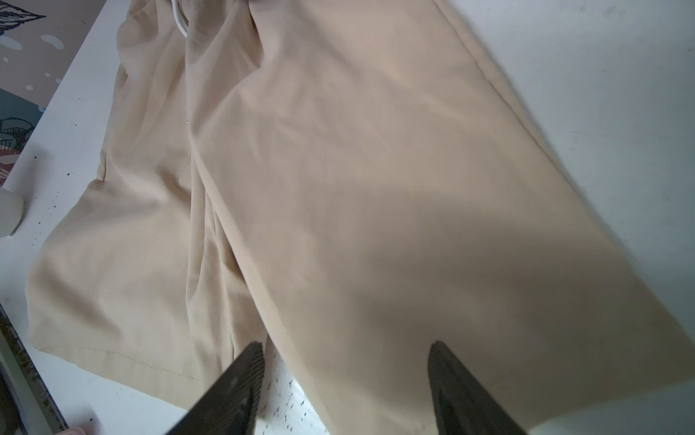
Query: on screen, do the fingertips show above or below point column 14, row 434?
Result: Above.
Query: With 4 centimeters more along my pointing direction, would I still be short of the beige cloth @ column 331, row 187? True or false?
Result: True.
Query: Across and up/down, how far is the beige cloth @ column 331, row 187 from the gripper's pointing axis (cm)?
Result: Left 0.8 centimeters; up 2.7 centimeters.
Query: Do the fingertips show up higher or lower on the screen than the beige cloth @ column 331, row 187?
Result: Lower.
